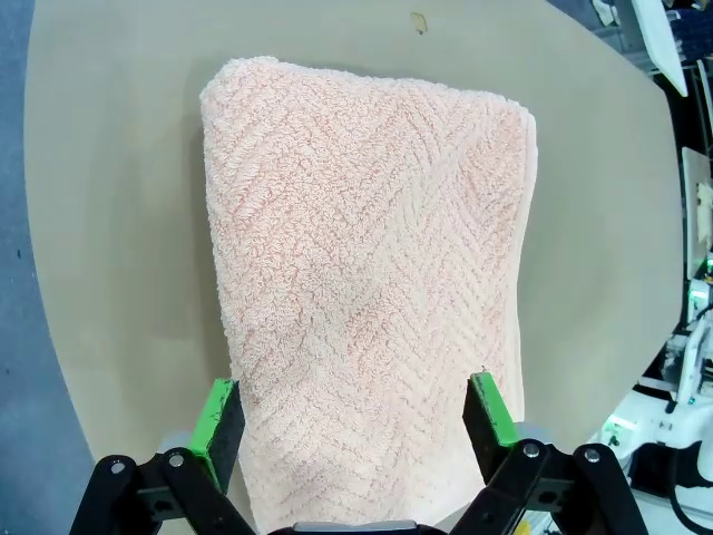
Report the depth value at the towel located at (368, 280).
0.176 m
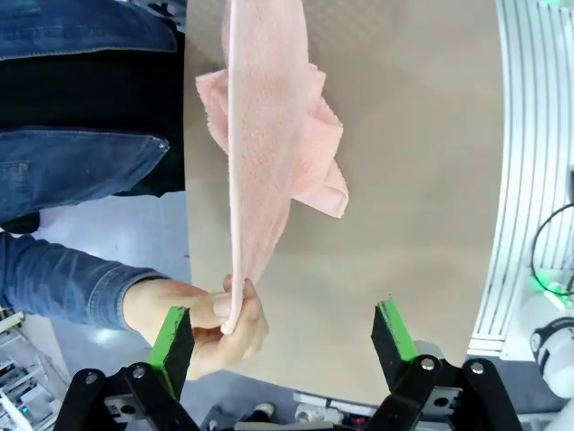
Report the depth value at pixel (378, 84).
0.495 m
